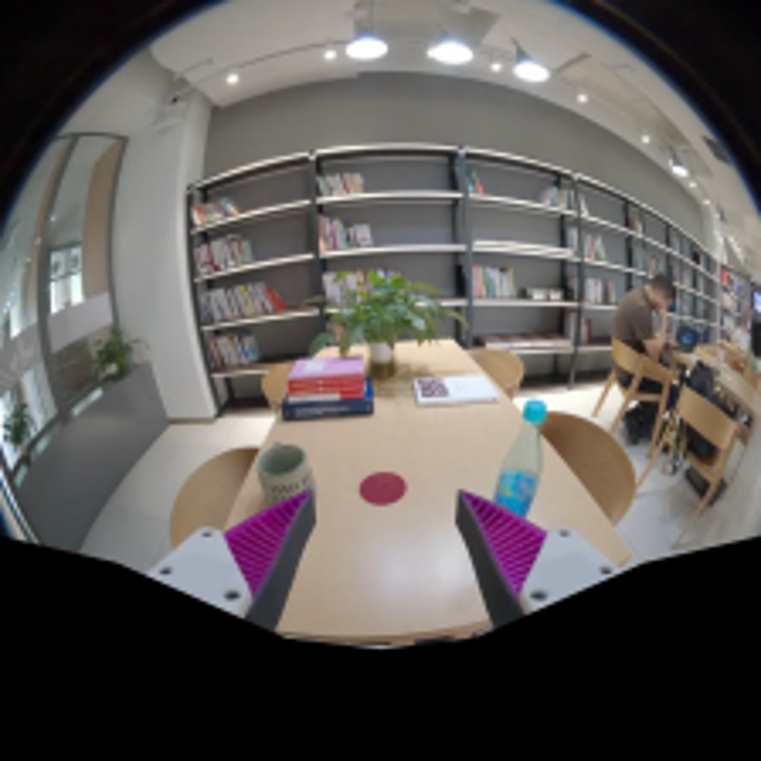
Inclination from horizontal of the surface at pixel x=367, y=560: 0 degrees
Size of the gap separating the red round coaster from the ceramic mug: 86mm
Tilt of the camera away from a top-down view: 67 degrees
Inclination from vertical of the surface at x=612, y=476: 21 degrees
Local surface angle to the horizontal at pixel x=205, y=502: 63 degrees
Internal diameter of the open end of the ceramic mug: 90mm
